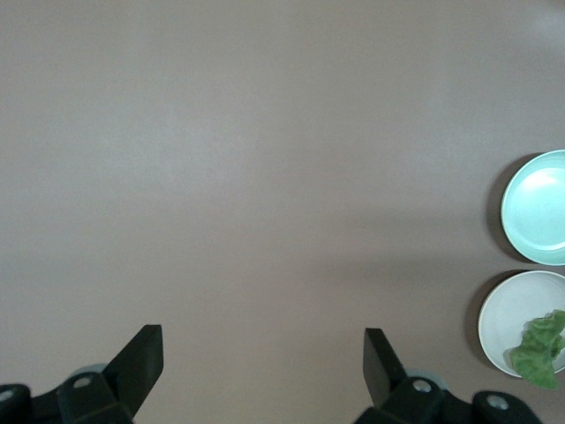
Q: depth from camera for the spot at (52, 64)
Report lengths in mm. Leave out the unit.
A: 580
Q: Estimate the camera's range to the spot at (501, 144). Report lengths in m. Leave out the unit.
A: 0.593
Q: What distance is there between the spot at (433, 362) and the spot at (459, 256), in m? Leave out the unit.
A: 0.205
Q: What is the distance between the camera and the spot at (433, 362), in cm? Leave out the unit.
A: 63.5
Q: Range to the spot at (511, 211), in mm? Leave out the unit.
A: 593
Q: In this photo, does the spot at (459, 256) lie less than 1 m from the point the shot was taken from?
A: yes
